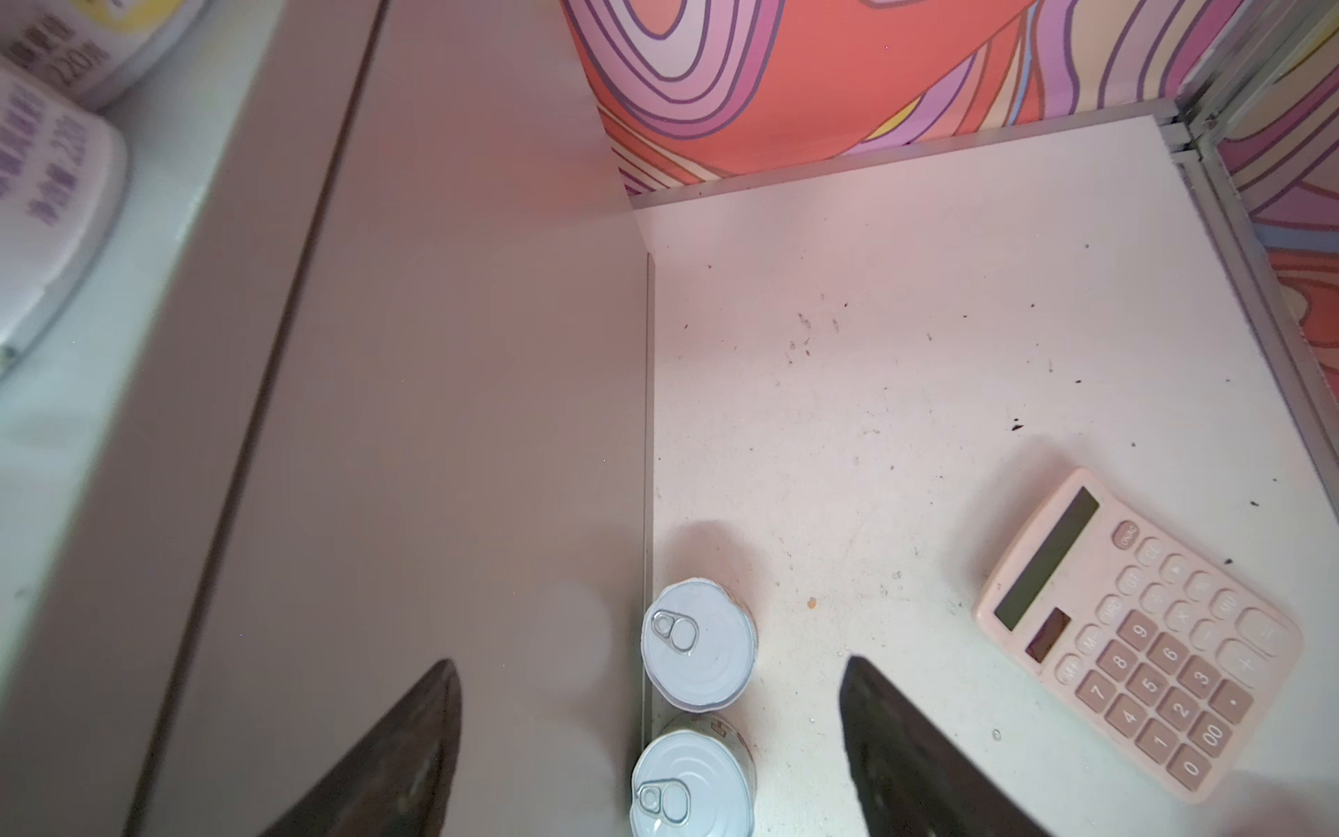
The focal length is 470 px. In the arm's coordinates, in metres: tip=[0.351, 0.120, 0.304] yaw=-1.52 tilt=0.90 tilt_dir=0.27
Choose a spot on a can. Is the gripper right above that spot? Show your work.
Can: at (699, 635)
Where the gripper would land: (734, 649)
Offset right in the image ≈ -0.022 m
Offset up in the image ≈ 0.008 m
Image right, in the arm's axes = (cos(yaw), sin(yaw)) = (cos(-1.52), sin(-1.52)) = (0.051, -0.999)
Image up, in the arm's axes = (-sin(yaw), cos(yaw)) = (0.999, 0.051)
Move = offset right * image right + offset up * image up = -0.022 * (0.051, -0.999) + 0.008 * (0.999, 0.051) = (0.007, 0.022) m
Target = tip + move = (0.351, 0.120) + (0.007, 0.022) = (0.358, 0.142) m
Length of the move = sqrt(0.007^2 + 0.022^2) = 0.023 m
Lined up (within 0.02 m)? 0.023 >= 0.02, so no
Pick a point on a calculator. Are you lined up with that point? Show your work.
Calculator: at (1146, 637)
Where the gripper would land: (734, 649)
Offset right in the image ≈ 0.241 m
Offset up in the image ≈ 0.004 m
Image right, in the arm's axes = (cos(yaw), sin(yaw)) = (cos(-1.52), sin(-1.52)) = (0.051, -0.999)
Image up, in the arm's axes = (-sin(yaw), cos(yaw)) = (0.999, 0.051)
Move = offset right * image right + offset up * image up = 0.241 * (0.051, -0.999) + 0.004 * (0.999, 0.051) = (0.016, -0.241) m
Target = tip + move = (0.351, 0.120) + (0.016, -0.241) = (0.367, -0.121) m
Length of the move = sqrt(0.016^2 + (-0.241)^2) = 0.242 m
Lined up (within 0.02 m)? 0.242 >= 0.02, so no
